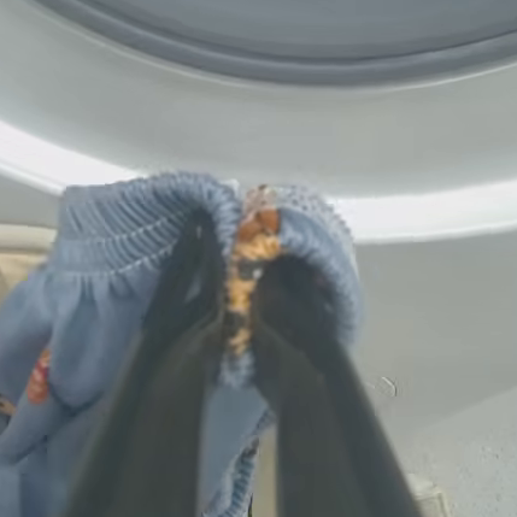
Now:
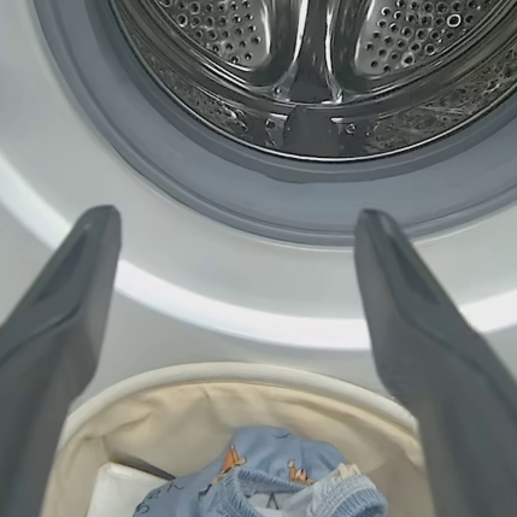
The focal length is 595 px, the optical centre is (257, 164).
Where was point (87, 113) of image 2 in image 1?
out of view
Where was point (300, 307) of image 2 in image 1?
[157, 162]
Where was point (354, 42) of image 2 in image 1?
out of view
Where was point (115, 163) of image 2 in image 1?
out of view
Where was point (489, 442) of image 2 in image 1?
on the gripper
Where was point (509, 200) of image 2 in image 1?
out of view
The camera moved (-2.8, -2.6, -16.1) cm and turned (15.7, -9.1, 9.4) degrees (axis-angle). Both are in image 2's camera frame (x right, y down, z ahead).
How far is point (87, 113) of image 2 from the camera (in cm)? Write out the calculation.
Match in image 1: out of view, so can't triangulate
Estimated depth ≈ 35.3 cm
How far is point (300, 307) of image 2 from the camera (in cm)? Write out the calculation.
Match in image 1: (157, 162)
Lens distortion: small
Without the rotation = (157, 162) rotated by (-15.7, 9.1, -9.4) degrees = (265, 337)
Parallax in x = 265 - 300 = -35 px
Pixels from centre = 265 - 257 = 8 px
Depth = (focal length * move right - pixels from centre * move ahead) / parallax = (595 * (-2.8) - 8 * (-16.1)) / (-35) = (-1666 - (-128.8)) / (-35) = -1537.2 / (-35) = 43.9 cm
